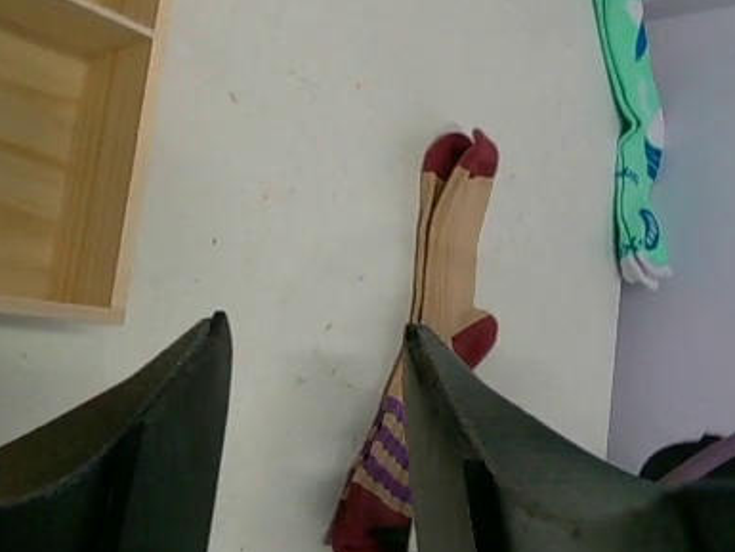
> Along the viewing direction, how far away is the spot at (571, 134)?
28.9 inches
> Q: distance between the spot at (111, 37) and the spot at (541, 371)?
20.3 inches
> Which sits further from the lens, the spot at (88, 522) or the spot at (262, 415)?
The spot at (262, 415)
> How much larger is the depth of the spot at (701, 155) than that of the spot at (96, 153)?
22.7 inches
> Along the viewing direction, how far away is the spot at (111, 37)?
11.3 inches
> i need the depth for the spot at (541, 371)
27.4 inches
> Distance between the spot at (88, 522) and the spot at (571, 134) please
28.4 inches
